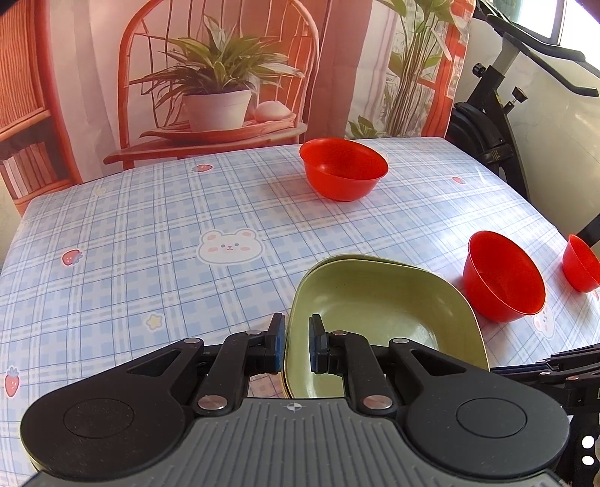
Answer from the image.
(1) depth check: point 72,378 vs point 313,106, which is farther
Solution: It's point 313,106.
(2) Locate a red bowl and estimate the distance from the camera (cm). Answer "not visible" if you can't see it.
Solution: 500,275, 27.7 cm
(3) Give a pixel on an exercise bike, and its distance along the optical axis in cm. Answer "not visible" if you can't see it.
Solution: 495,112, 65.5 cm
(4) Tell me how far into the scene the table seen at 150,224 sits, measured from the camera. (Unit: cm)
Answer "not visible" if you can't see it.
Solution: About 29.3 cm from the camera.
(5) Point 151,308 closer than point 504,298? True or false?
Solution: True.
